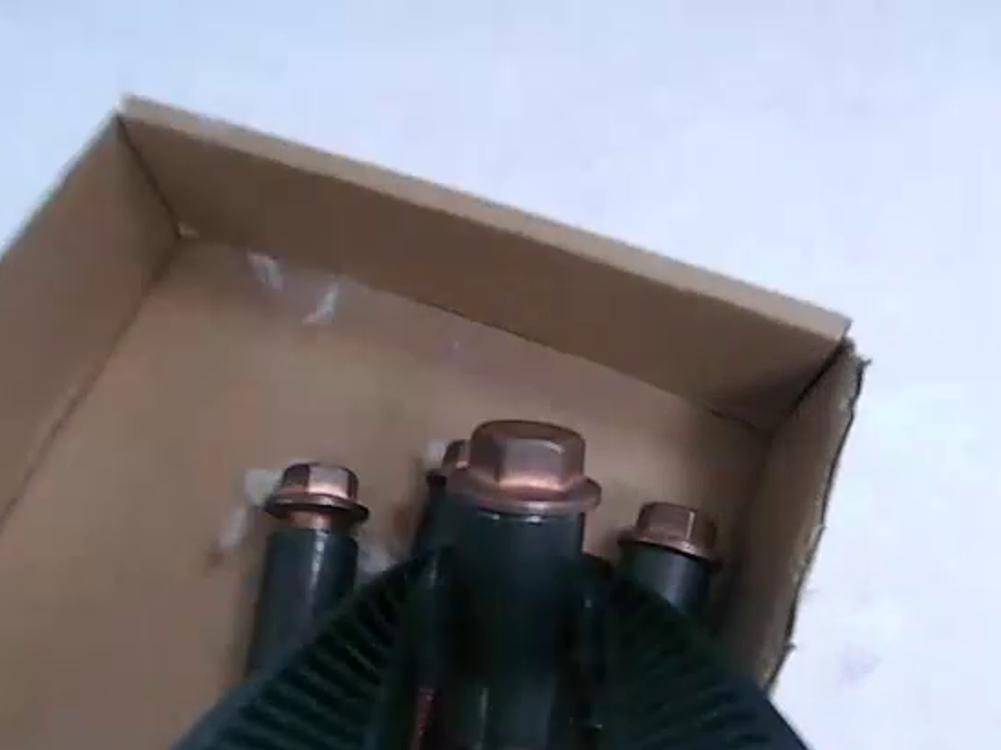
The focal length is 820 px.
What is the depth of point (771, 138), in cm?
21.5
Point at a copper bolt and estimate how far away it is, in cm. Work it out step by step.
Position in the image: (522, 469)
Opposite edges: (525, 421), (525, 513)
Size in pixels = 513 - 421 = 92 px
Real size ≈ 1.4 cm
Distance = focal length · real size / size in pixels = 820 · 1.4 / 92 = 12.5 cm
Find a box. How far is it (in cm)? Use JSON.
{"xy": [487, 240], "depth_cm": 16.7}
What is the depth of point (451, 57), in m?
0.228
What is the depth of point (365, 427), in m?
0.186
